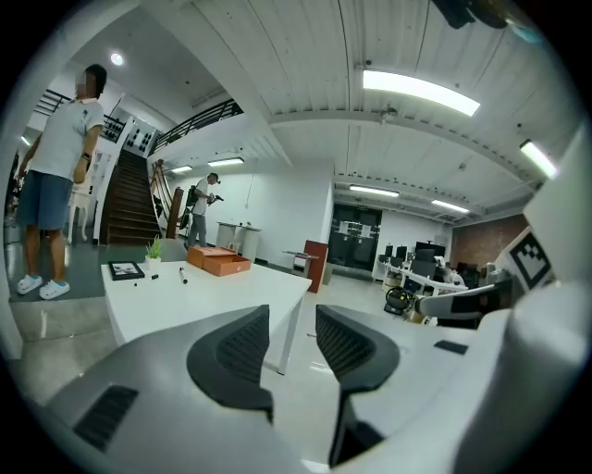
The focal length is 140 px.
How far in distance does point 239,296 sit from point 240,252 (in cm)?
287.2

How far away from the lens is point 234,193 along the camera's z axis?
11.679ft

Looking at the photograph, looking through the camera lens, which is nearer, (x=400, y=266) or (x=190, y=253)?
(x=190, y=253)

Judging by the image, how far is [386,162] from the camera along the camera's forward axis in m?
2.505

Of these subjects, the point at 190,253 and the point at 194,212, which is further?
the point at 194,212

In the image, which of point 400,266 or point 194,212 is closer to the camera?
point 194,212

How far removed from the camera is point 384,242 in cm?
454.7

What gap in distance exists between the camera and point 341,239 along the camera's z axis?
501.0 centimetres

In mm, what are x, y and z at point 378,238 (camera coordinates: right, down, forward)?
(3002, 47, 4611)

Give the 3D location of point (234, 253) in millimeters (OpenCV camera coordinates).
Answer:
(-380, 100, 825)

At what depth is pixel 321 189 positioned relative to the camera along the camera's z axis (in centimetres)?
298.2

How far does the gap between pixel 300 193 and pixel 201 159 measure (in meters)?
3.487

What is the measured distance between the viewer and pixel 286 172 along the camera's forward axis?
3.211m

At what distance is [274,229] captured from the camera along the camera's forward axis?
125.41 inches

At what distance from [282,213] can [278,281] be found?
2594 mm

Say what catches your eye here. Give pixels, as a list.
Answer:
- box [219, 262]

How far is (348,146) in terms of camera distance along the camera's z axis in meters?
2.362

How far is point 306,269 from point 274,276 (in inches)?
73.70
